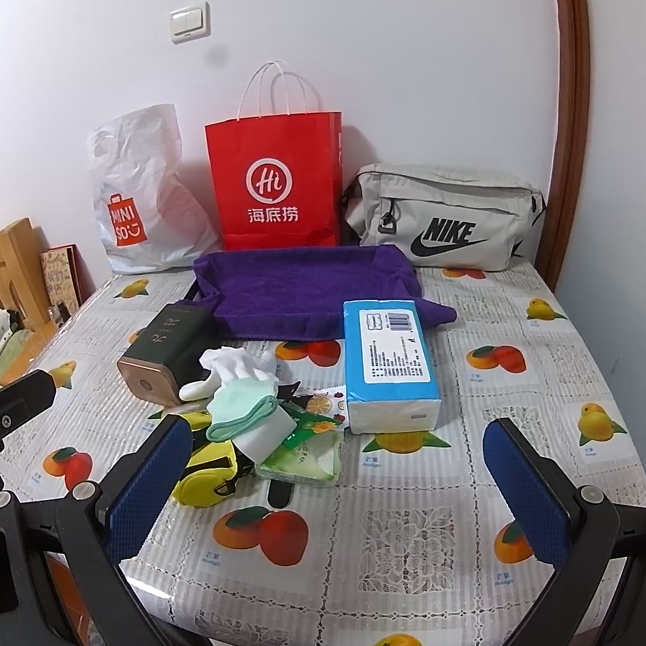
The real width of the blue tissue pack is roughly three inches.
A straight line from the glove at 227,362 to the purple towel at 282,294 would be nine inches long.
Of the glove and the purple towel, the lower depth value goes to the glove.
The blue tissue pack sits thirteen inches from the camera.
